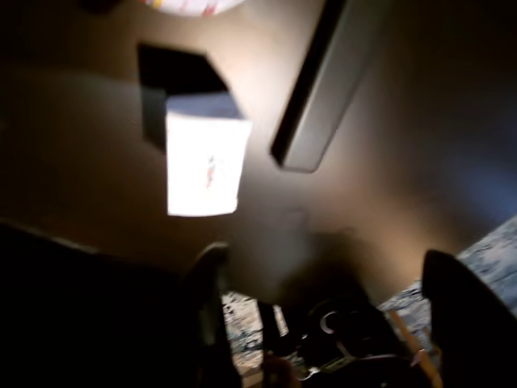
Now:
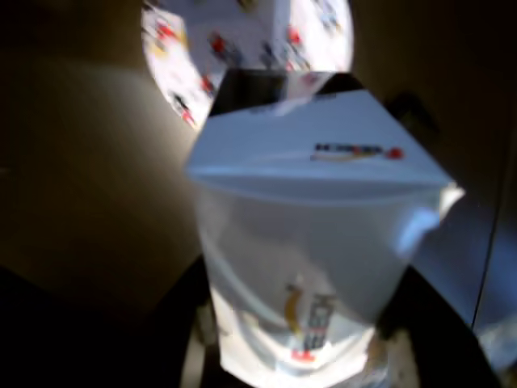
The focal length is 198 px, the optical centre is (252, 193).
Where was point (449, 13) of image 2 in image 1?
[378, 66]
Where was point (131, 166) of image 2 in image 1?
[184, 240]
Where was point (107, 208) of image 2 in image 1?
[176, 272]
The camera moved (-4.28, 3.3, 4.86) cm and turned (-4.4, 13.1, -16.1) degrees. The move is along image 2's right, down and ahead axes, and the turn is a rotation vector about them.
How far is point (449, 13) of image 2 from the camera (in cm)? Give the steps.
Same point in image 1: (378, 66)
Lens distortion: too large to triangulate
Depth ≈ 13.1 cm
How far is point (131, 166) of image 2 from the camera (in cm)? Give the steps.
Same point in image 1: (184, 240)
Lens distortion: small
Without the rotation = (184, 240) rotated by (4.4, -13.1, 16.1) degrees = (120, 199)
Parallax in y = 199 − 166 = 33 px
Pixels from centre = 199 − 193 = 6 px
Depth = (focal length × move down − pixels from centre × move ahead) ÷ parallax = (198 × 3.3 − 6 × 4.86) ÷ 33 = (653.4 − 29.16) ÷ 33 = 624.24 ÷ 33 = 18.9 cm
